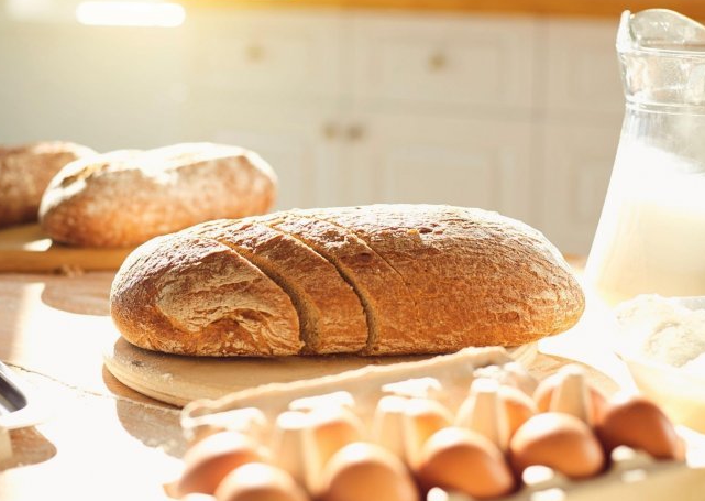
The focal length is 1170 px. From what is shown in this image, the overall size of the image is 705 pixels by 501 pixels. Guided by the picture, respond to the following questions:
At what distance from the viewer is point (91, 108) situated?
13.0ft

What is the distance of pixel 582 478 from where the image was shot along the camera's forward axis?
0.63 meters

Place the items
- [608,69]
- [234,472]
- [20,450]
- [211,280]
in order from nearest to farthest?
[234,472] < [20,450] < [211,280] < [608,69]

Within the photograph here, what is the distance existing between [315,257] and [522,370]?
337mm

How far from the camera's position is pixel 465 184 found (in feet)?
9.46

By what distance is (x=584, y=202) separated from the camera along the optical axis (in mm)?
2764

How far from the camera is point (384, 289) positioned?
3.33 ft

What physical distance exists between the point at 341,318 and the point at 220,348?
11 cm

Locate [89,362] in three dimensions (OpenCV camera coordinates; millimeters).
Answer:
(-244, 104, 1085)

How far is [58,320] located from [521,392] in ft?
2.19

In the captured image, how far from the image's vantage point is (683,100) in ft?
3.37

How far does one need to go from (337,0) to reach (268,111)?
1.24 ft

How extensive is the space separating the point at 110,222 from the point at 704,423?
2.97 ft

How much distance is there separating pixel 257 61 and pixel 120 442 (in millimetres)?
2336

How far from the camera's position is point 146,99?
12.7 ft

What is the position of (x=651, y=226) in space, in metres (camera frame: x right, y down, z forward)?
(0.27, -0.02, 1.05)

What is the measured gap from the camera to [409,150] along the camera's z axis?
2.95 metres

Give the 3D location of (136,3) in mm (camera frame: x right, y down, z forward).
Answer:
(-724, -827, 3935)

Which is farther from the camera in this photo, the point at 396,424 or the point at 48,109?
the point at 48,109

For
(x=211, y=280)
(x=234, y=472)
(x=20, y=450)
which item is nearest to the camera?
(x=234, y=472)

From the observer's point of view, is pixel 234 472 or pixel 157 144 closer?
pixel 234 472

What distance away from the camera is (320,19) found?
2993mm

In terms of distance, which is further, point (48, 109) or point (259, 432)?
point (48, 109)
